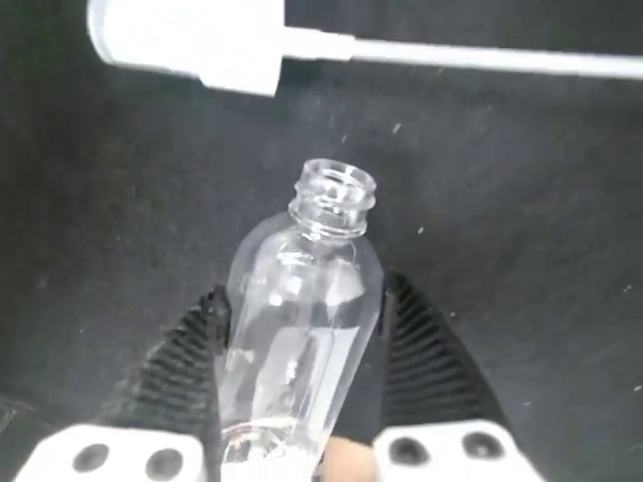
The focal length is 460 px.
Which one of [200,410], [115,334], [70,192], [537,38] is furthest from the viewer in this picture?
[115,334]

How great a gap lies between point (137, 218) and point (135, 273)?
0.020 m

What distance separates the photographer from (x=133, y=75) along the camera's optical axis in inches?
4.72

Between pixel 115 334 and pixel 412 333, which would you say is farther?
pixel 115 334

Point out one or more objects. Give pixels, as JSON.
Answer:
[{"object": "uncapped clear plastic bottle", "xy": [302, 261]}]

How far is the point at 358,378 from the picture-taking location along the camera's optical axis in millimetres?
163

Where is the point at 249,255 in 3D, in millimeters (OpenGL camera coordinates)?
(-18, -5, -122)

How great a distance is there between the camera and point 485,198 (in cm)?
13.0

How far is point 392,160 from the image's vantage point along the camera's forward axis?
4.98 inches

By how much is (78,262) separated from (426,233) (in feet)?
0.360

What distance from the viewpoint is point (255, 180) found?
131 mm

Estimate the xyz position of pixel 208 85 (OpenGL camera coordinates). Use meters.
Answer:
(-0.026, 0.036, -0.109)

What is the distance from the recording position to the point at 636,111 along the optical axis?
0.117 metres

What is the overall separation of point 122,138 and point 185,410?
7.8 cm

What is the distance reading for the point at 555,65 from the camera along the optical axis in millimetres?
112

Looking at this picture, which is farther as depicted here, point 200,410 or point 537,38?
point 537,38

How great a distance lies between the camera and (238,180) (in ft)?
0.431
